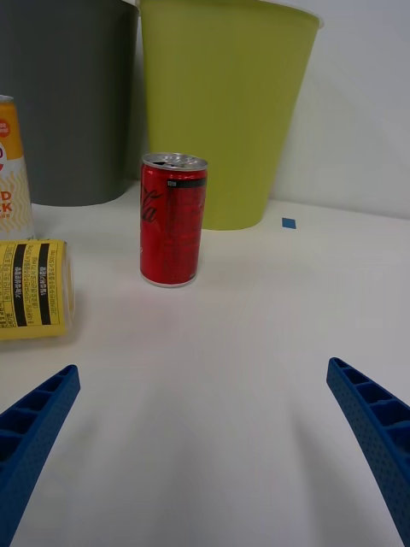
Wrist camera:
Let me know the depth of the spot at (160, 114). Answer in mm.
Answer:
372 mm.
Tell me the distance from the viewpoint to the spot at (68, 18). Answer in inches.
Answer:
12.7 in.
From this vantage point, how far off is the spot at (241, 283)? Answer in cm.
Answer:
31.5 cm.
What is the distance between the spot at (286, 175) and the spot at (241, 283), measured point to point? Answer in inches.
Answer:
11.8 in.
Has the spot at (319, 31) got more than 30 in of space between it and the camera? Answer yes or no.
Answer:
No.
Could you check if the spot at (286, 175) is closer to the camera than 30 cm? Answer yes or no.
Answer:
No.
